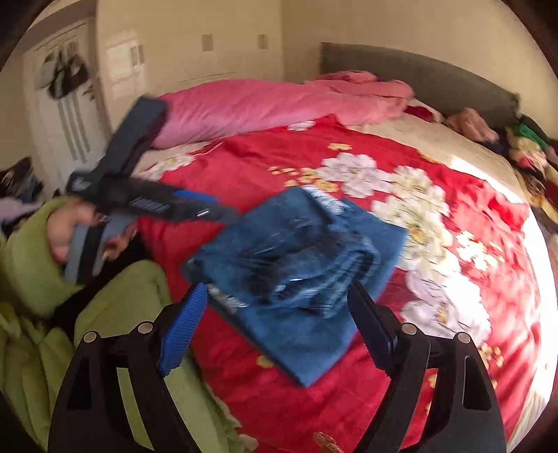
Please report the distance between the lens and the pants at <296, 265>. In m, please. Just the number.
0.191
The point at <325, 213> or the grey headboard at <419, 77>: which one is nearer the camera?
point at <325, 213>
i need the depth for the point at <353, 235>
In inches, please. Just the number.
8.3
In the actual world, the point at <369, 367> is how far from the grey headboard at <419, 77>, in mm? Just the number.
2235
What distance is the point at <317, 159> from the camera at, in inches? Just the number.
17.8
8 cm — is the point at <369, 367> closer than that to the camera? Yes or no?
no
